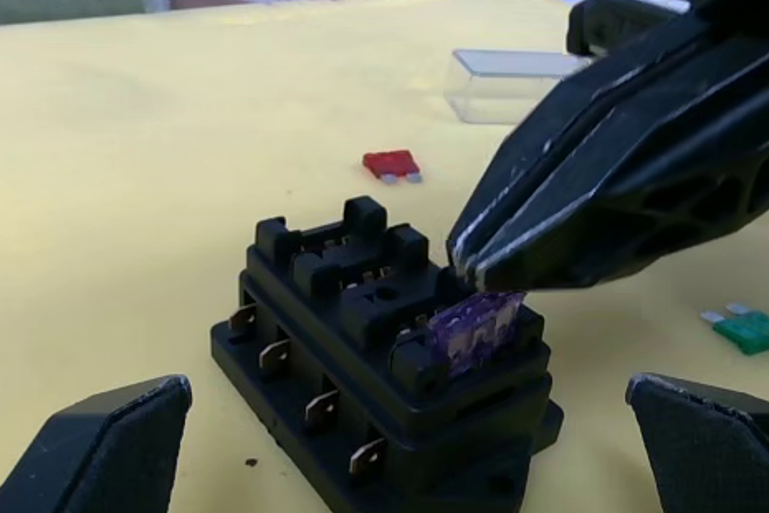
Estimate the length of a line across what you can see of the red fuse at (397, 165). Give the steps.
Physical size ~ 2.1 cm
Opposite edges: (364, 168), (417, 164)
Apparent size = sqrt((417 - 364)**2 + (168 - 164)**2) = 53 px
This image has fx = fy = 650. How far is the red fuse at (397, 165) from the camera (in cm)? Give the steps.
Distance from the camera = focal length * physical size / apparent size = 650 * 2.1 / 53 = 25.8 cm
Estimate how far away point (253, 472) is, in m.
0.130
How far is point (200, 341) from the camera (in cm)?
16.4
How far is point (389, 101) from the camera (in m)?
0.316
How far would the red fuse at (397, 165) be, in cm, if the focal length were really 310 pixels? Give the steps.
Distance from the camera = focal length * physical size / apparent size = 310 * 2.1 / 53 = 12.3 cm
